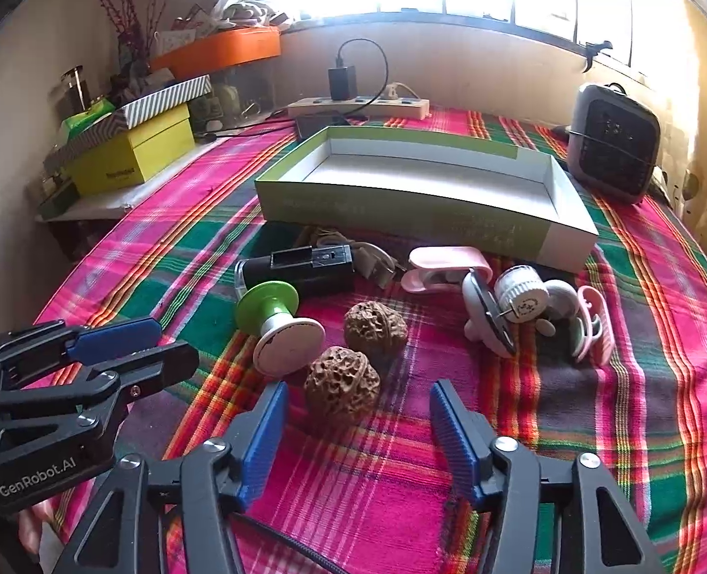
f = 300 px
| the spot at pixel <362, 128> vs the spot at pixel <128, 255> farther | the spot at pixel <362, 128> |
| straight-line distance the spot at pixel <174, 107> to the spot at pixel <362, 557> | 23in |
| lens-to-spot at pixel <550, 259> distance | 7in |
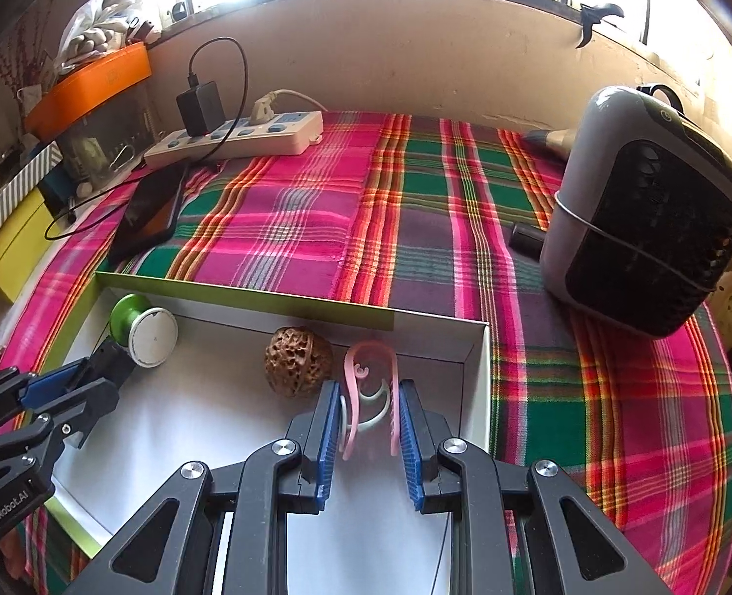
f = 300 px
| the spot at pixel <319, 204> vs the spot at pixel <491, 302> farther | the spot at pixel <319, 204> |
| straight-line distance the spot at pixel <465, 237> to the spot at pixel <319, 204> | 4in |
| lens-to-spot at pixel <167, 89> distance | 14in |
